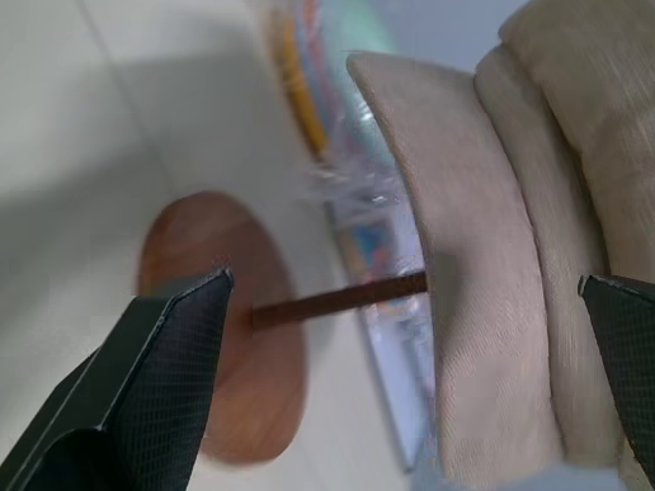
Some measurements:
Which of the spot at column 89, row 33 or the spot at column 594, row 220 is the shorter distance from the camera?
The spot at column 594, row 220.
If I'm looking through this camera, how far away is the thin rod at column 337, row 298 (meters)?
0.250 m.
